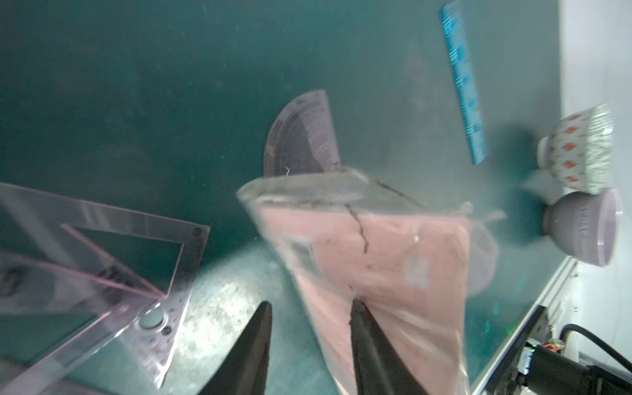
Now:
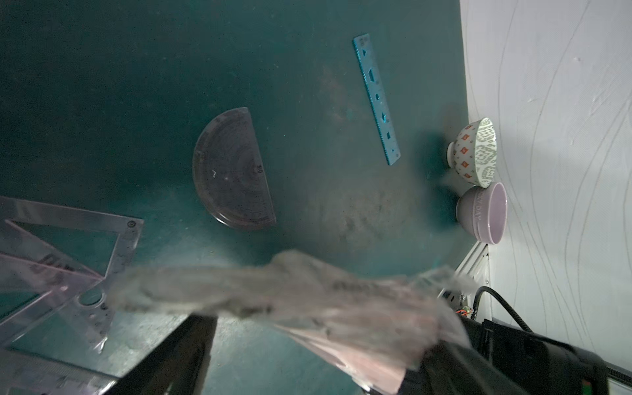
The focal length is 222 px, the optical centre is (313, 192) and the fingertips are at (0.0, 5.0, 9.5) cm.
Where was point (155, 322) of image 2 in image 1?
[220, 351]
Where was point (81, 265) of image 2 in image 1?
[142, 280]
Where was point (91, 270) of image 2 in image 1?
[152, 287]
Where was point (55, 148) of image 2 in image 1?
[116, 139]
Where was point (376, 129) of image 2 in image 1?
[462, 120]
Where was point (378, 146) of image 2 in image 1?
[462, 140]
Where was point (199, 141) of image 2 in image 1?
[272, 131]
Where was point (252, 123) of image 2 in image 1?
[330, 110]
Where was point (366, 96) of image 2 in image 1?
[452, 80]
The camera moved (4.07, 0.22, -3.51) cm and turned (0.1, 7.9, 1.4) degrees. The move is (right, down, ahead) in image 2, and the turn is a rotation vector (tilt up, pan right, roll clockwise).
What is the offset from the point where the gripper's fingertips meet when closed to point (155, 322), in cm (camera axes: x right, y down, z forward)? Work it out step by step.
In image 1: (220, 351)
Lens distortion: small
With the camera's turn undone = (220, 351) rotated by (-0.1, -7.9, -1.4) degrees = (186, 366)
Parallax in y = 366 - 322 = 44 px
Pixels from centre = 366 - 192 = 174 px
Depth = (focal length · move down - pixels from centre · move ahead) / parallax = (222 · 0.22 - 174 · (-3.51)) / 44 = (48.84 - (-610.74)) / 44 = 659.58 / 44 = 15.0 cm
Right of the camera ≈ -10.7 cm
Down from the camera ≈ 8.3 cm
Offset = (right, down, depth) - fingertips = (-10.7, 8.3, 15.0) - (0.0, 5.0, 9.5) = (-10.7, 3.3, 5.5) cm
Between the fingers? no
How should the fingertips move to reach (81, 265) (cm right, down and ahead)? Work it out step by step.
In image 1: (142, 280)
Lens distortion: small
With the camera's turn undone = (142, 280) rotated by (-0.1, -7.9, -1.4) degrees = (90, 297)
Parallax in y = 297 - 265 = 32 px
Pixels from centre = 297 - 192 = 105 px
Depth = (focal length · move down - pixels from centre · move ahead) / parallax = (222 · 0.22 - 105 · (-3.51)) / 32 = (48.84 - (-368.55)) / 32 = 417.39 / 32 = 13.0 cm
Right of the camera ≈ -13.7 cm
Down from the camera ≈ 4.1 cm
Offset = (right, down, depth) - fingertips = (-13.7, 4.1, 13.0) - (0.0, 5.0, 9.5) = (-13.7, -0.9, 3.5) cm
Between the fingers? no
